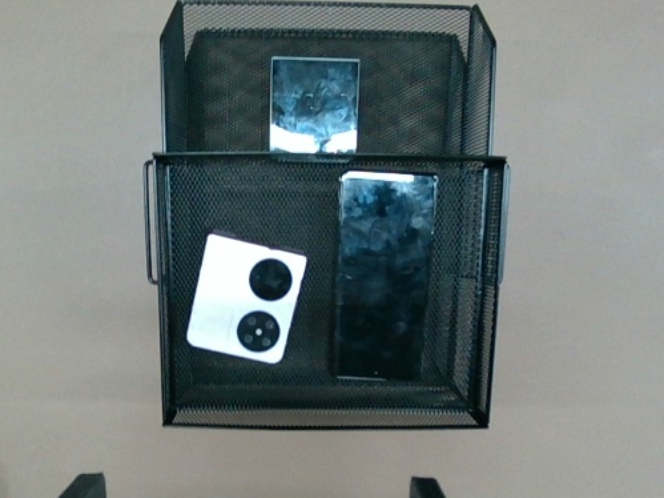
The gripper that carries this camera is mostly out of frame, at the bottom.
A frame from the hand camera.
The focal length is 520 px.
Looking at the image, is the lilac phone @ (248, 298) situated on the gripper's left or right?
left
What translation, sideways and vertical only, points the jaws at the long black phone @ (383, 276)? Report lengths in cm. A rough figure will do.
right 8 cm and up 5 cm
How far do you have to raise or lower the gripper, in its own frame, to point straight at the lilac phone @ (248, 298)? Report lengths in cm. A rough figure will do.
up 4 cm
Where do I need to move, side to side and up and down, to be pointing at the small dark phone @ (314, 105)? Report lengths in cm. A rough figure will do.
right 3 cm and up 19 cm
From the tips of the fingers, how far forward along the approach axis is the small dark phone @ (314, 105)? Report lengths in cm. A rough figure will do.
29 cm
How far ahead along the tool axis is the long black phone @ (383, 276) from the TCP? Report lengths in cm. A rough figure will do.
23 cm
What's the approach distance from the fingertips to the lilac phone @ (248, 298)? Report lengths in cm. A rough figure will do.
22 cm
